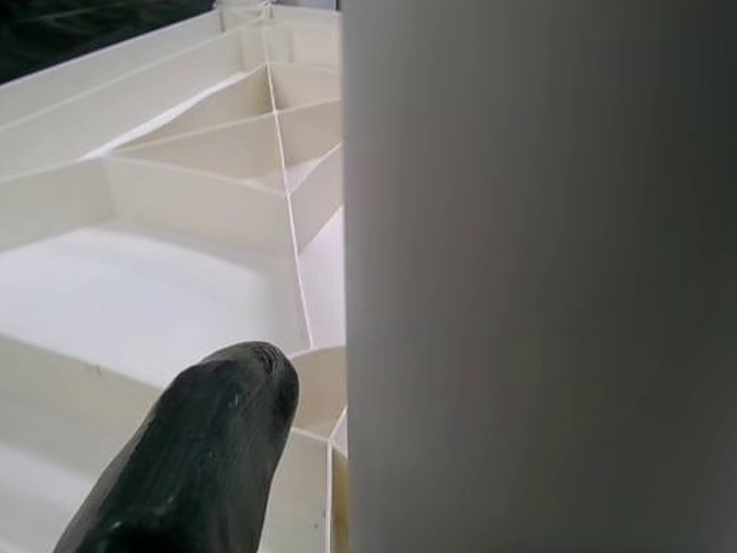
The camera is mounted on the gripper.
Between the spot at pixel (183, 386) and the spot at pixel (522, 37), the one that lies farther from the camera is the spot at pixel (183, 386).
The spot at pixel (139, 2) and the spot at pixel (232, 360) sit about 92.7cm from each other.
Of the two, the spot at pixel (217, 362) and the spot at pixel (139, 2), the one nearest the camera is the spot at pixel (217, 362).
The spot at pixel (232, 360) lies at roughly 8.1cm from the camera.
